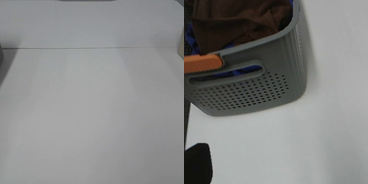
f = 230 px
How much approach distance remains between the fingertips and the orange handle at column 186, row 64?
Answer:
Roughly 21.1 cm
How far forward of the tool tip is the dark brown towel at column 237, row 18, along the tool axis?
Answer:
Roughly 36.8 cm
Before grasping the orange handle at column 186, row 64, what lateral and vertical alignment move is needed?
Answer:
Left by 15.6 cm; up by 0.4 cm
Compute the x-y correction (gripper frame, no approach) needed to point the gripper at the dark brown towel at column 237, row 18.
Answer:
Left by 12.0 cm; up by 6.0 cm
Is the grey perforated basket at column 248, row 90 on the gripper's line, within 5 cm?
Answer:
No
If the gripper moves 19 cm in the direction it points, is it still short of the grey perforated basket at column 248, row 90, or not?
Answer:
Yes
